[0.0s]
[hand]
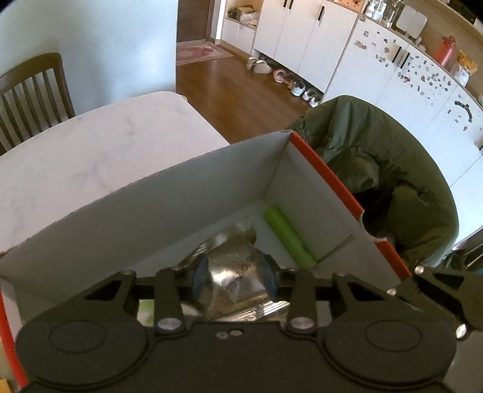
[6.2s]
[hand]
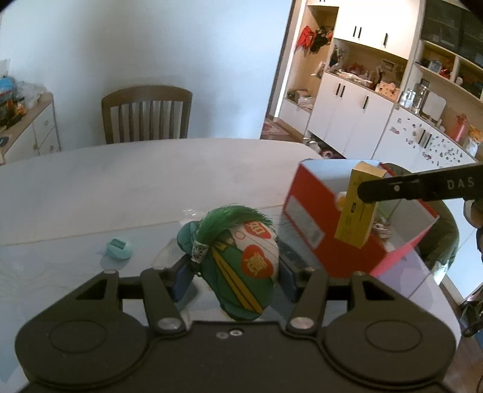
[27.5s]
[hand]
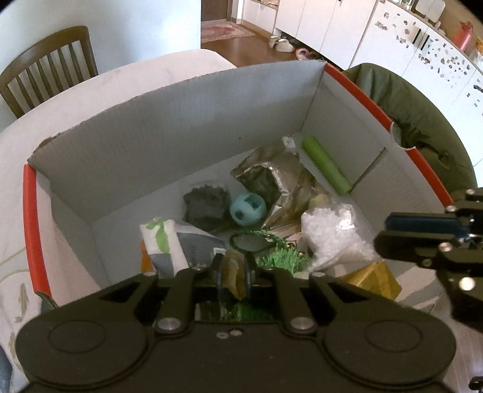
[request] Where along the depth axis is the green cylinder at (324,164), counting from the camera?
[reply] Approx. 9.5 inches.
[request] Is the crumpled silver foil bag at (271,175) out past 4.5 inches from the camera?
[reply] Yes.
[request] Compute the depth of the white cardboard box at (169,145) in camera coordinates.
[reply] Approx. 7.2 inches.
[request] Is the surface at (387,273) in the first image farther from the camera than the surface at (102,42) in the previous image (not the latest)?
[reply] No.
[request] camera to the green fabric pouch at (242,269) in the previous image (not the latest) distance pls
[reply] Approx. 5.3 inches.
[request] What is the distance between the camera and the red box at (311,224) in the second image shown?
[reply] Approx. 14.1 inches.
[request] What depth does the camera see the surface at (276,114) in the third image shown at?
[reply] Approx. 8.7 inches.
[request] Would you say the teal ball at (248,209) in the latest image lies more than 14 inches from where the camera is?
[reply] No.
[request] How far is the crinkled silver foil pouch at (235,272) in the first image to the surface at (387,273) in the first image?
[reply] Approx. 5.1 inches.
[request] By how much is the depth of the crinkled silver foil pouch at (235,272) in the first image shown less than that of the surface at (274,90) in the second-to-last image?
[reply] 106.5 inches.
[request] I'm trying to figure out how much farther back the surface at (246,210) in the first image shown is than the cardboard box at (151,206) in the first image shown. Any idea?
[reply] Approx. 4.0 inches.
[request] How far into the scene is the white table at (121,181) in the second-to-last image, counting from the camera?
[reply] Approx. 16.0 inches.
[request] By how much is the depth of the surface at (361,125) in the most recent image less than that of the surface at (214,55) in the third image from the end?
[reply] 75.0 inches.
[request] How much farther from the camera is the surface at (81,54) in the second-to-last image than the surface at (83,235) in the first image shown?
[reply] 22.3 inches.
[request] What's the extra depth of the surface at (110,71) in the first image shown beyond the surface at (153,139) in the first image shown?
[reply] Approx. 19.1 inches.
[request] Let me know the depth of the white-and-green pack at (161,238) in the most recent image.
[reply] Approx. 5.5 inches.
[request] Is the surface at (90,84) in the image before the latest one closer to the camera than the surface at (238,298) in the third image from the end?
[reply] No.
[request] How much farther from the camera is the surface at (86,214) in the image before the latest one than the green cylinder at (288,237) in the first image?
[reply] 3.6 inches.
